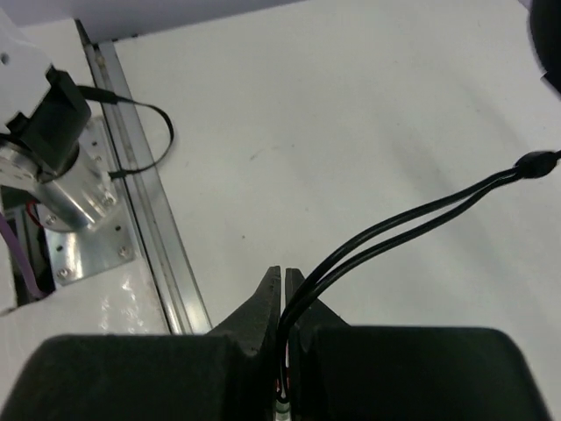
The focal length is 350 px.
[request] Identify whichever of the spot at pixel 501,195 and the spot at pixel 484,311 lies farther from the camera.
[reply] spot at pixel 501,195
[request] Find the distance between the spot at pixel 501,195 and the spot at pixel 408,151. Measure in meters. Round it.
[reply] 0.13
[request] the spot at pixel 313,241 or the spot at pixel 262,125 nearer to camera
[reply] spot at pixel 313,241
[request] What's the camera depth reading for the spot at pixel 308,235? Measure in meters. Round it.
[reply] 0.40
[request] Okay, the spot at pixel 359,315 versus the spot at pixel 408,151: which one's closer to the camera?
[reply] spot at pixel 359,315
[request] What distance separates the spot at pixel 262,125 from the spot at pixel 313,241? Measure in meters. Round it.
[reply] 0.17
